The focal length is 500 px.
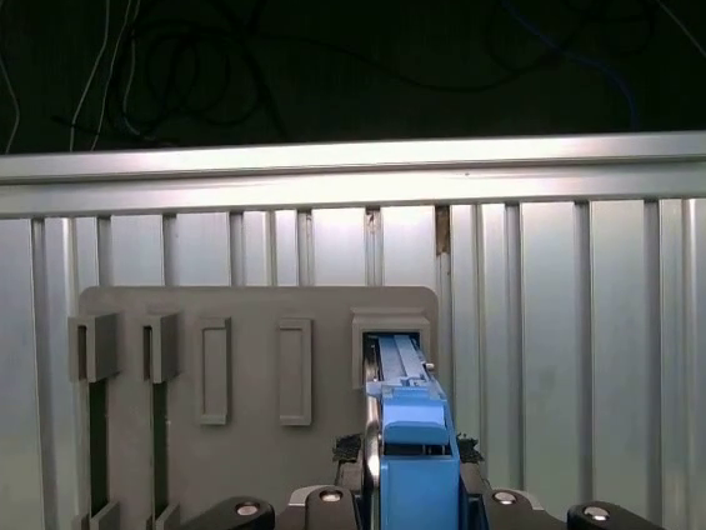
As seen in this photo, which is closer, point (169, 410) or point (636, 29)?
point (169, 410)

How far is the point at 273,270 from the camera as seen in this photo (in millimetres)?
289

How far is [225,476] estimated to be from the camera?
0.931 ft

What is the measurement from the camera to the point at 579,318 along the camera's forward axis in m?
0.281

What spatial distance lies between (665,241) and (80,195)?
0.341 m

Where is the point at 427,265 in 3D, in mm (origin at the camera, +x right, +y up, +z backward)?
(43, 0, -284)

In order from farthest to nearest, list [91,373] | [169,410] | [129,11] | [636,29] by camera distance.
[129,11], [636,29], [169,410], [91,373]

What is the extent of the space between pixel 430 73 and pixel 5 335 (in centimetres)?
98.4

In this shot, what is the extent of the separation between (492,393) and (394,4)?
101.7 centimetres

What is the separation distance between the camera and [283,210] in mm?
287

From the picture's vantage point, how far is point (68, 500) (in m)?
0.297

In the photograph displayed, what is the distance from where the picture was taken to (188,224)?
289 mm

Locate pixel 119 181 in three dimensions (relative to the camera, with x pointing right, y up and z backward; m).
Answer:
(-0.138, 0.049, -0.291)

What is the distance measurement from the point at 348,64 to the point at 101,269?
3.017 feet

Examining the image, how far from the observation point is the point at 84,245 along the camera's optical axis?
292mm

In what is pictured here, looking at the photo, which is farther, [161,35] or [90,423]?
[161,35]

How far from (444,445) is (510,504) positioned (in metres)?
0.027

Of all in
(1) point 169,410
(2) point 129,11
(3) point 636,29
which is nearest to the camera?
(1) point 169,410

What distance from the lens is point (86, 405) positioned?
0.275 m

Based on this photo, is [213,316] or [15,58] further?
[15,58]

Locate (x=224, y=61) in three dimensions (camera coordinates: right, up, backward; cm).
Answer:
(-28.9, 45.6, -110.5)

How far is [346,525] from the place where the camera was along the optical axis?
99 millimetres
